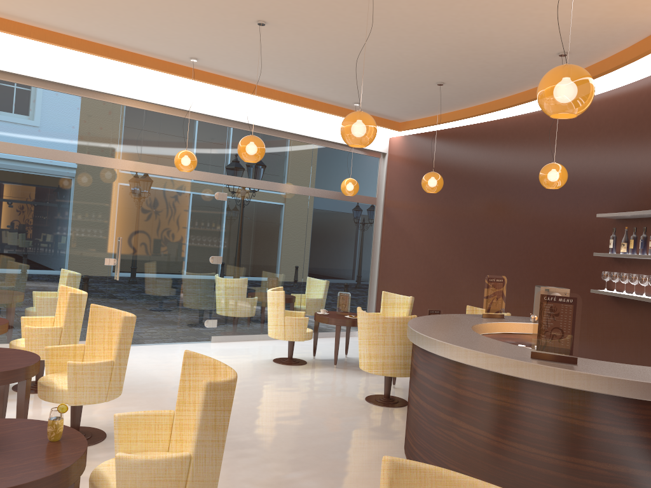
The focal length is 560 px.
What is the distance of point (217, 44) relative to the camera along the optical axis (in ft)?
22.5

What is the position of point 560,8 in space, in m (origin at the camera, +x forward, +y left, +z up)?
(5.14, -2.14, 2.15)

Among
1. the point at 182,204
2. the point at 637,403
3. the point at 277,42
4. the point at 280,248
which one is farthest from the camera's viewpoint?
the point at 280,248

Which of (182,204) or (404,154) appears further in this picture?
(404,154)

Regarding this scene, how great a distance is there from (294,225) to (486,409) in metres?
6.50

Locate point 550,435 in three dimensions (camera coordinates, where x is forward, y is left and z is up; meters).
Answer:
(3.21, -1.28, -1.09)

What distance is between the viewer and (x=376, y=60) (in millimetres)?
6952

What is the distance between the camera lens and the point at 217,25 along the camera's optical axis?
6.21 metres

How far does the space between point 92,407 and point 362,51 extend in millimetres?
4831

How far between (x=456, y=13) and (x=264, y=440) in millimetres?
4307

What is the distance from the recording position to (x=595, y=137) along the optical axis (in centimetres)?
695

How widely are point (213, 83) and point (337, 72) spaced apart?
185cm

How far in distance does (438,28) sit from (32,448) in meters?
5.18

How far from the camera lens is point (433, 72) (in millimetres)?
7267

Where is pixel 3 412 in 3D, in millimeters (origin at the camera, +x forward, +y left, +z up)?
(4366, 2494, -1307)

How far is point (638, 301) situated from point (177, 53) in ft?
20.5

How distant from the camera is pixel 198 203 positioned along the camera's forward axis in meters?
8.61

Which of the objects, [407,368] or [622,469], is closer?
[622,469]

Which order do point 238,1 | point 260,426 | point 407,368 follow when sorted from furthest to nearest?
point 407,368
point 238,1
point 260,426

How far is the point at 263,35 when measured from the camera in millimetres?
6413

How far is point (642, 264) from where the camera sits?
6.03m

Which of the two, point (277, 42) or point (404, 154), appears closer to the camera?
point (277, 42)

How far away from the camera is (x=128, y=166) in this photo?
7958mm
